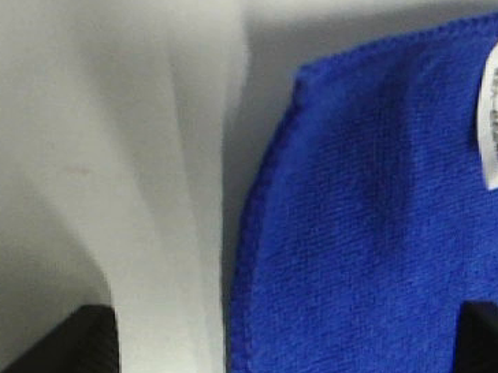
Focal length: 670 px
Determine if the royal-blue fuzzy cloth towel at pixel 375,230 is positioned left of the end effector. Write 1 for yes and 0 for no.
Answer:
0
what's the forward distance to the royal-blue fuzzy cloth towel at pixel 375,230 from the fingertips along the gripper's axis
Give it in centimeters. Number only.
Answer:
2.9
